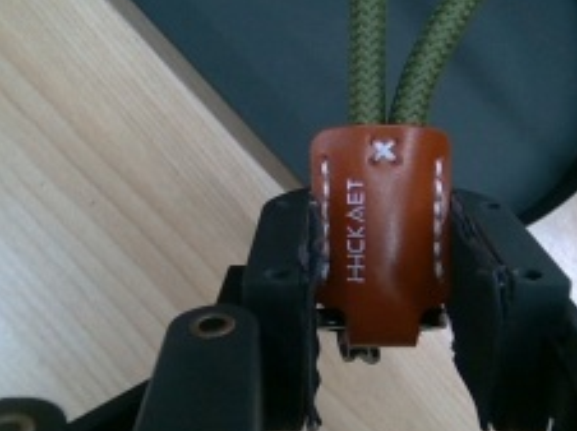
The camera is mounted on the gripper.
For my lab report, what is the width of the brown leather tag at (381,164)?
0.021 meters
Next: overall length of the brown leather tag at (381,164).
0.037 meters
